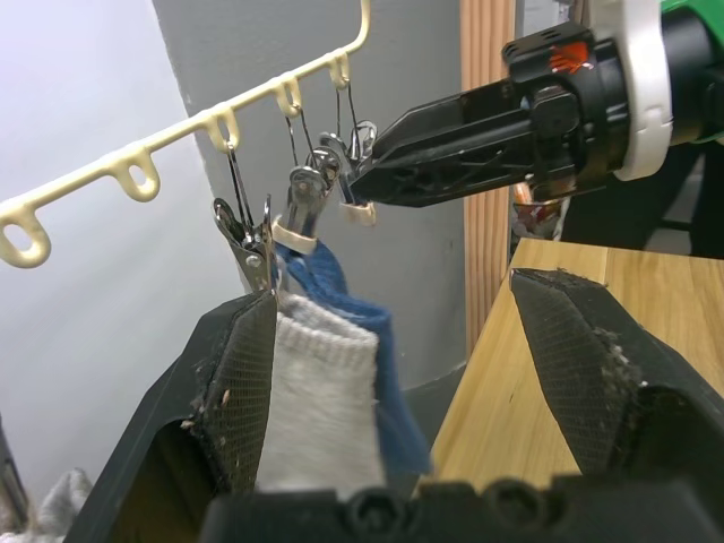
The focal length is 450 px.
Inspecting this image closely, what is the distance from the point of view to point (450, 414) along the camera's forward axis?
34.9 centimetres

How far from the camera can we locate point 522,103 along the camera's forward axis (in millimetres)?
159

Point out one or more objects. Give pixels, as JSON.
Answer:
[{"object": "grey sock", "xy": [322, 396]}]

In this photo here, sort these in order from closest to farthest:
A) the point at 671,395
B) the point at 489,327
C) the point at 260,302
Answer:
the point at 671,395 < the point at 260,302 < the point at 489,327

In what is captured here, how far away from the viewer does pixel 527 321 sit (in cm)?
10.2

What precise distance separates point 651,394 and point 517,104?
0.128 m

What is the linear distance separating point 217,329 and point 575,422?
6.5 centimetres

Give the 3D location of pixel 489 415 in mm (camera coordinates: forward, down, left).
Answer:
(344, 112, -96)

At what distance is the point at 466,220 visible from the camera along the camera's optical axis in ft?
1.713

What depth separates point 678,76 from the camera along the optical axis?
141 millimetres

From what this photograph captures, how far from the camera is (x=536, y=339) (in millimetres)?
96

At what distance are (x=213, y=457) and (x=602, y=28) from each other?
6.84 inches

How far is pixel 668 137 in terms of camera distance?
0.487ft

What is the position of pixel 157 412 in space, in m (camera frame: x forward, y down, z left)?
(0.063, 0.020, 0.030)

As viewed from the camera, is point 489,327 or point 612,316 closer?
point 612,316

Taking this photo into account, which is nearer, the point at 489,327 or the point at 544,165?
the point at 544,165

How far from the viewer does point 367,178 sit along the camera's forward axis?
175mm

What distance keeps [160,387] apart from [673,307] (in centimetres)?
48.7
